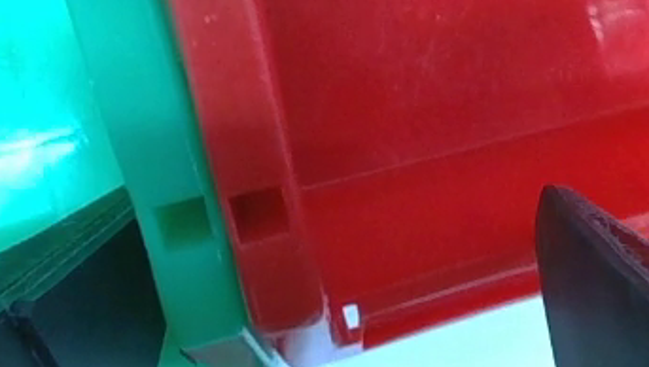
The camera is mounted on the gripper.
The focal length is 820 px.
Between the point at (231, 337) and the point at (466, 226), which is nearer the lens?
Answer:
The point at (231, 337)
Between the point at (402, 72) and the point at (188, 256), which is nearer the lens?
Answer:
The point at (188, 256)
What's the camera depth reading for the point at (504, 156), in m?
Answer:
~0.180 m
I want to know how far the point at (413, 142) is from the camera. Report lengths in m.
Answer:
~0.182 m
